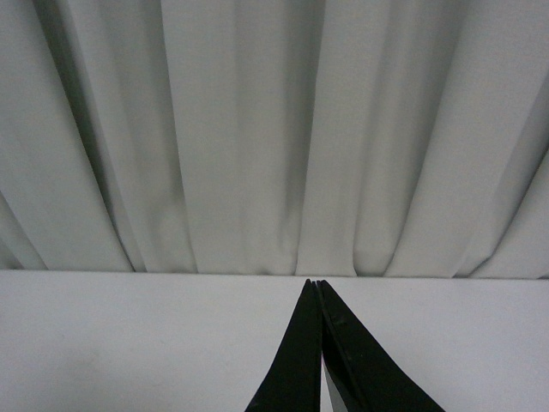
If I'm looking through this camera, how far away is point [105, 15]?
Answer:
11.6in
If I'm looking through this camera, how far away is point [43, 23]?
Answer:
12.7in
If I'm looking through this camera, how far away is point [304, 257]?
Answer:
17.7in
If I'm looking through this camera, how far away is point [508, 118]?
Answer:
12.4in
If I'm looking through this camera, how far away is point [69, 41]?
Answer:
13.1in
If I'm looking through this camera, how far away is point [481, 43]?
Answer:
11.2in
